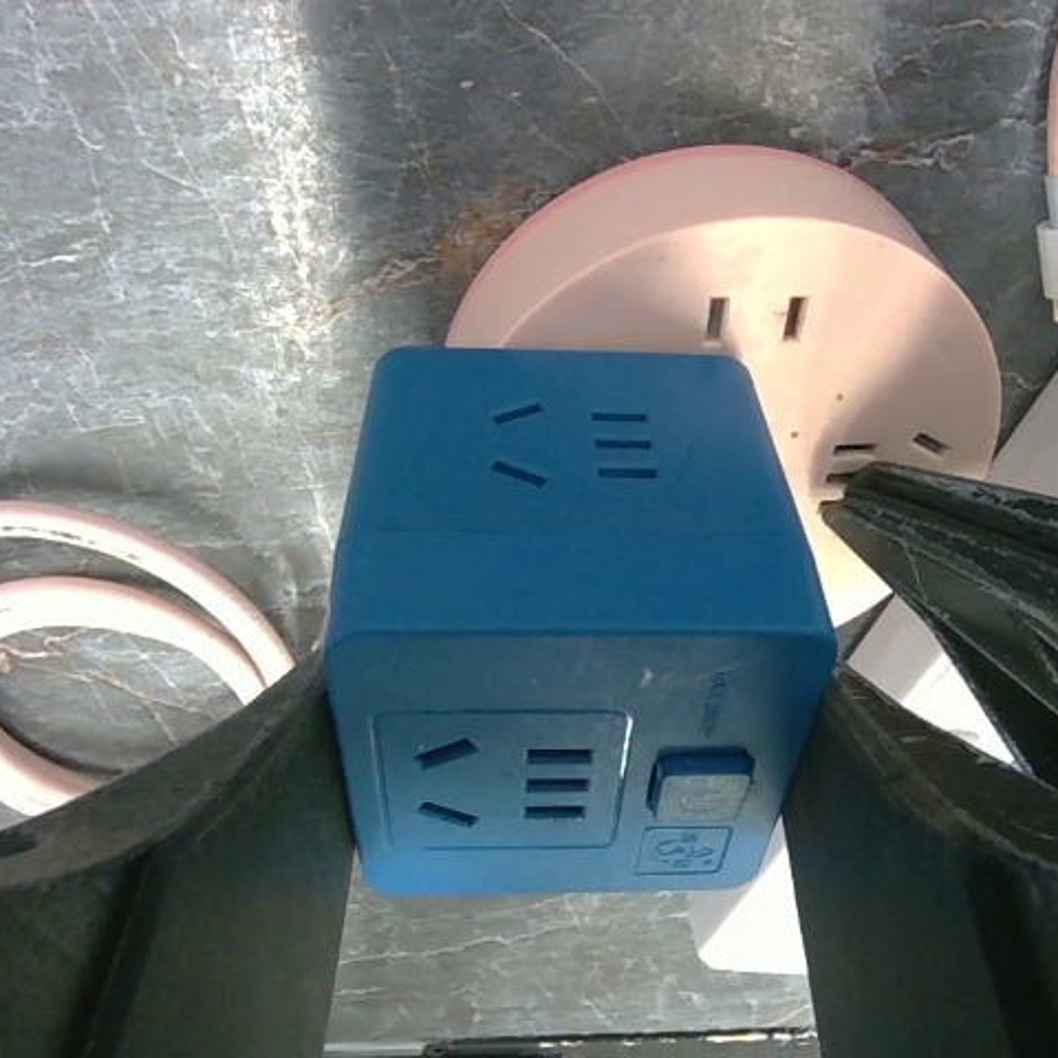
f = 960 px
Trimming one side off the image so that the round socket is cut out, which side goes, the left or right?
Right.
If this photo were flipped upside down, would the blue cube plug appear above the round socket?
Yes.
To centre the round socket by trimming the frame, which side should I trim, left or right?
Left.
